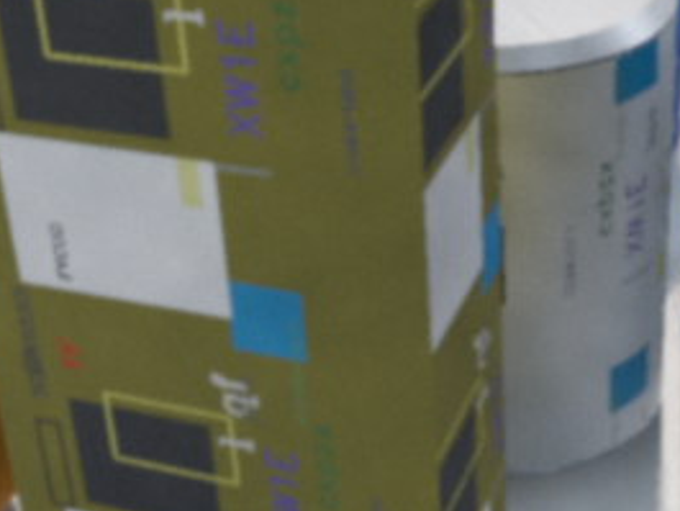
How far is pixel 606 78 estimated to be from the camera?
32.1 centimetres

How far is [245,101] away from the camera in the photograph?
0.830 ft

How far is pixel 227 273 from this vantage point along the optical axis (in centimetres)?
27.3

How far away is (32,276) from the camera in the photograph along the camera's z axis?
0.291m

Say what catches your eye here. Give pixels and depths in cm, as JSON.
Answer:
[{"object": "box", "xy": [234, 240], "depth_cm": 26.9}]

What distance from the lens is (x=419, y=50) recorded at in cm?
23.7

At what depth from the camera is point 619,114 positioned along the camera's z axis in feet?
1.074
